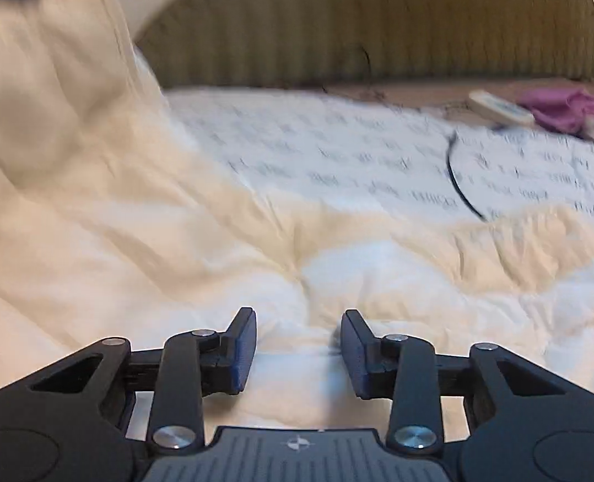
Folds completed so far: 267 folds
Operator: From the camera, how far is the bed cover near (x=577, y=194)? A rough figure will do.
Robot: Approximately 42 centimeters.
Operator: Based on this photo, what's the distance between the point at (x=389, y=10) and the point at (x=189, y=51)? A rough figure will do.
Robot: Approximately 60 centimeters.
Operator: what's the real distance the bed cover near (x=577, y=194) to the spot near (x=412, y=7)
A rough figure will do.
Robot: Approximately 92 centimeters.
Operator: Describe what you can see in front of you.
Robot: My open two-jawed gripper faces a rumpled, puffy piece of fabric, with a patterned sheet behind it and a thin dark cord, a small pale object and a bundle of cloth further back.
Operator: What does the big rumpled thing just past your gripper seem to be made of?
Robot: It seems to be made of soft, puffy fabric.
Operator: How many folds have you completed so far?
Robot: I have completed 267 folds so far.
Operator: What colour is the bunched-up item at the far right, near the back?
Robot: The bunched-up item is purple.
